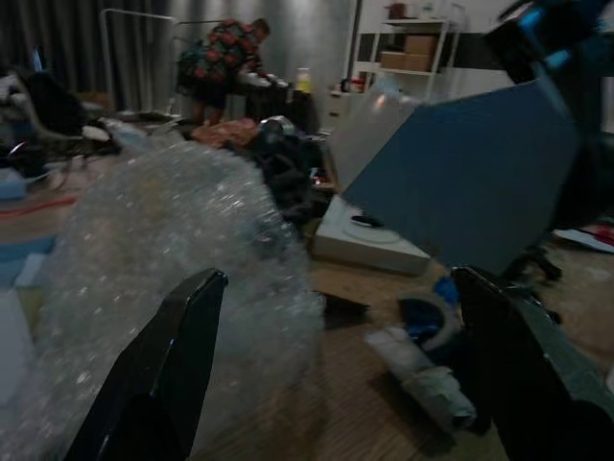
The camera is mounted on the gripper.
Query: The spot at pixel (585,217) vs the spot at pixel (596,384): how much deeper into the scene is the first? Answer in a sentence.
Result: The spot at pixel (585,217) is more remote from the camera than the spot at pixel (596,384) by 0.139 m.
Query: I need the actual distance from the spot at pixel (596,384) to the spot at pixel (47,182), not the on-screen one. Answer in a sentence.
Result: The straight-line distance between the spot at pixel (596,384) and the spot at pixel (47,182) is 0.620 m.
Query: How far does the camera sit from the spot at pixel (542,353)? Answer in a sentence.
Result: Looking through the camera, the spot at pixel (542,353) is about 0.070 m away.
Query: Which is at a greater distance from the camera, the spot at pixel (114,406) or the spot at pixel (368,307)? Answer in a sentence.
Result: Between the spot at pixel (114,406) and the spot at pixel (368,307), the object deeper in the scene is the spot at pixel (368,307).
Query: What's nearer the camera in this picture, the spot at pixel (505,435) or the spot at pixel (47,182)? Answer in a sentence.
Result: Between the spot at pixel (47,182) and the spot at pixel (505,435), the nearer to the camera turns out to be the spot at pixel (505,435).
Query: In the actual world, the spot at pixel (505,435) is how far from the spot at pixel (585,217)? Answer in a sentence.
Result: The direct distance between the spot at pixel (505,435) and the spot at pixel (585,217) works out to 0.168 m.
